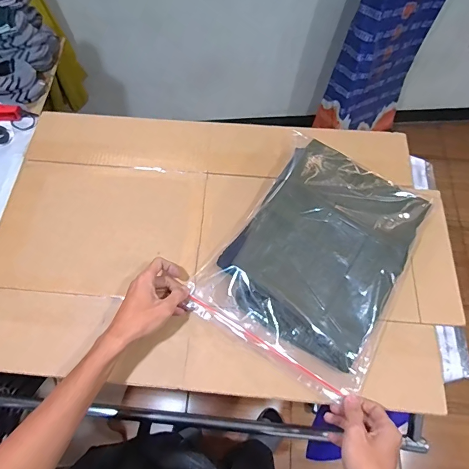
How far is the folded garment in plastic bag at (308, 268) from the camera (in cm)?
59.1
